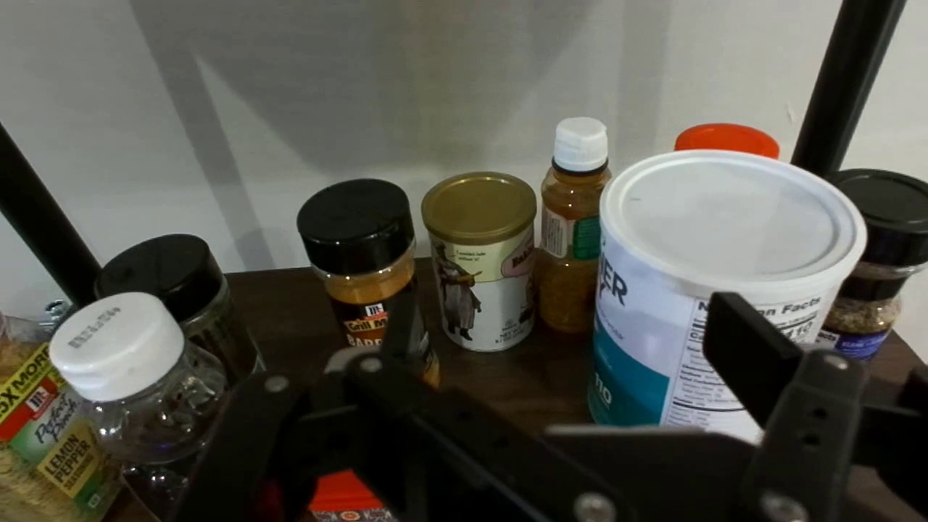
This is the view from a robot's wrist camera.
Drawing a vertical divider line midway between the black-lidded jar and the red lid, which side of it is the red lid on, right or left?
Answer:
left
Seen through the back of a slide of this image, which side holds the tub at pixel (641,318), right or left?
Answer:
left
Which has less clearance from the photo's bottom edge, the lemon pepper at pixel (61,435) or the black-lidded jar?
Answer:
the lemon pepper
